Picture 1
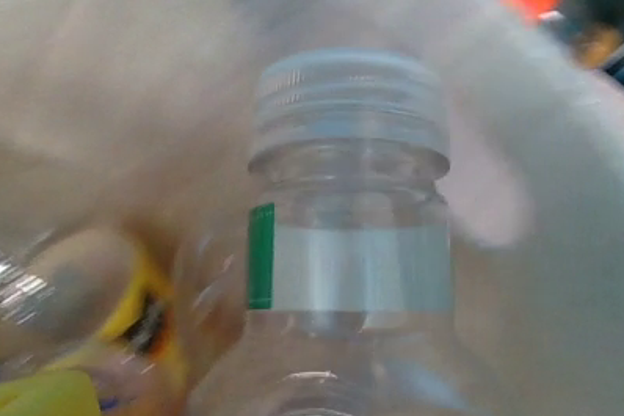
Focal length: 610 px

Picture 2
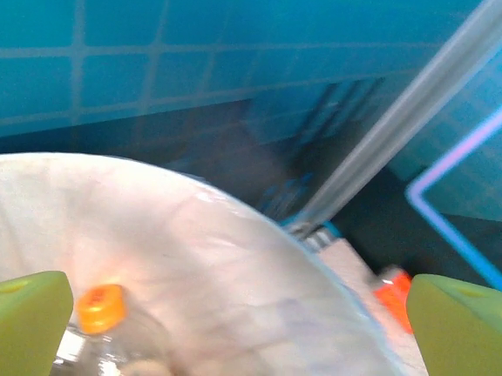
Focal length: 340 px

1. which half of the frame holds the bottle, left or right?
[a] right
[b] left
b
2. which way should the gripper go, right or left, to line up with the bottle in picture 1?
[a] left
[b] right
a
